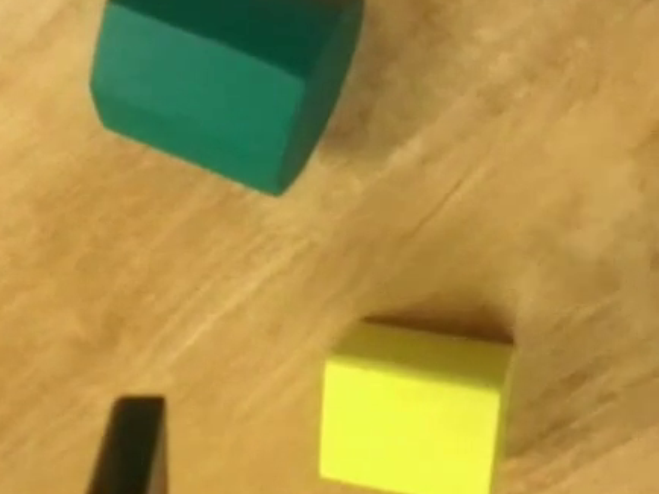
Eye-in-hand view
What's the distance from my viewpoint to the yellow cube at pixel column 413, row 420?
0.213 meters.
Judging by the image, how wide do you think the yellow cube at pixel column 413, row 420 is?
About 0.035 meters, judging by the image.
